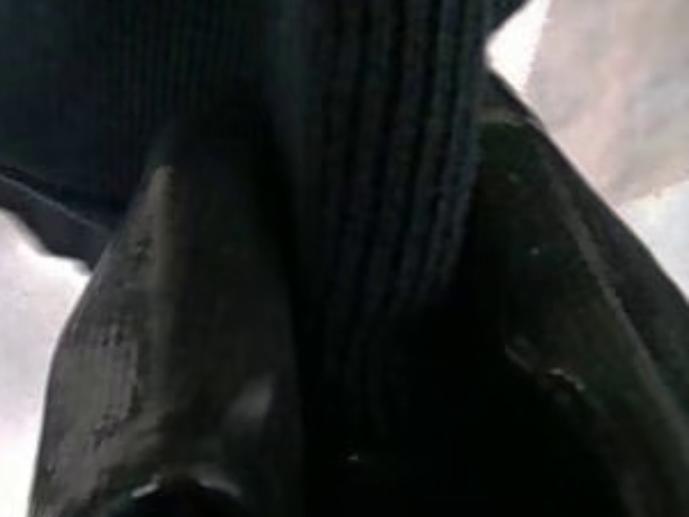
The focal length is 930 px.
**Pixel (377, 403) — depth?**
Around 2.5 inches.

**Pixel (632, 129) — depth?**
Around 41.2 inches.

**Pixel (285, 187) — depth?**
Around 2.6 inches.

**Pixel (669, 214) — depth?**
Around 41.8 inches.

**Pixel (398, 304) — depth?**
Around 2.5 inches.

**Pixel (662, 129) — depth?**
Around 41.8 inches.

